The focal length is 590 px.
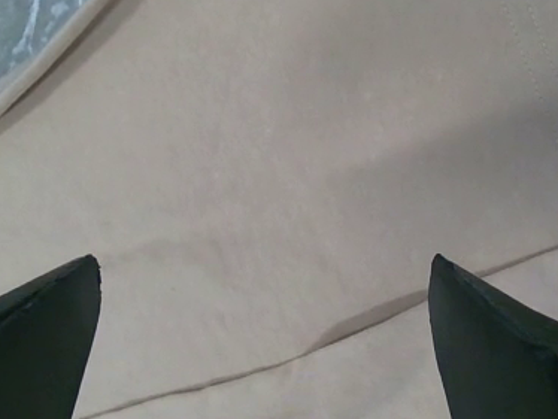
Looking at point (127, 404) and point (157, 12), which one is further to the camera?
point (127, 404)

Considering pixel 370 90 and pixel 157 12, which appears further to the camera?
pixel 157 12

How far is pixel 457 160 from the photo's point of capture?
206 millimetres

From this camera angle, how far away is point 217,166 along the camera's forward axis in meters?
0.24

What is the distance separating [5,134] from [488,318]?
25.0 centimetres

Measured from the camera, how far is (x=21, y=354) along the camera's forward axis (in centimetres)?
10.6

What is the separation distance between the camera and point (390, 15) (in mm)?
202

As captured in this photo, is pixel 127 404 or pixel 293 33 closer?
pixel 293 33

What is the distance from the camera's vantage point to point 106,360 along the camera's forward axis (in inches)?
11.51

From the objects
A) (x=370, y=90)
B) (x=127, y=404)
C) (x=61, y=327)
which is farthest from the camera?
(x=127, y=404)

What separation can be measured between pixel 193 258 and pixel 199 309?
0.02 meters

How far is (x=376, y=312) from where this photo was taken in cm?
23.3

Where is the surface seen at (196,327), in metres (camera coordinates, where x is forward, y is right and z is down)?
(0.267, -0.038, 0.053)

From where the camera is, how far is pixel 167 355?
0.28 meters

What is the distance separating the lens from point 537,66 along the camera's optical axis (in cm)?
18.9

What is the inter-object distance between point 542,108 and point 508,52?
21mm

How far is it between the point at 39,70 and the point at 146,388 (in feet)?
0.52

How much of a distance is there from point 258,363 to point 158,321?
52 mm

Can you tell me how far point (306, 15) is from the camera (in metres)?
0.21

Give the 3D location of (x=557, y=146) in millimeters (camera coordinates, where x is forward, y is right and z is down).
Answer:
(193, 93, -21)

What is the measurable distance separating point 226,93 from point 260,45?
0.078ft

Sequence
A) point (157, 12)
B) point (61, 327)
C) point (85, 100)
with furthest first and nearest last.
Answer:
point (85, 100)
point (157, 12)
point (61, 327)

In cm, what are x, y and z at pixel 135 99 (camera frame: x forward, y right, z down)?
(24.8, -6.1, -4.7)
